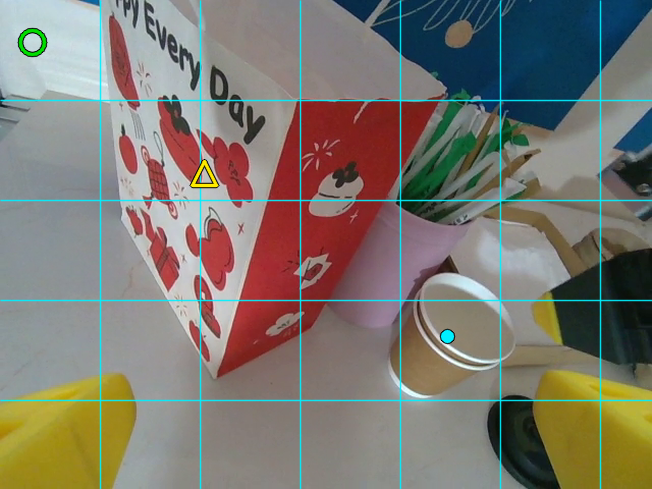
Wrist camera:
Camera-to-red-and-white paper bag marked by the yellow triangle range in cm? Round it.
Approximately 24 centimetres
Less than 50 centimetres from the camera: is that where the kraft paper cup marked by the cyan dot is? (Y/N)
Y
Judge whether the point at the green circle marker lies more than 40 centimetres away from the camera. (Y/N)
Y
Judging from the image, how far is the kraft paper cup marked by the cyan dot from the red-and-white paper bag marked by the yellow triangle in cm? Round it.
Approximately 22 centimetres
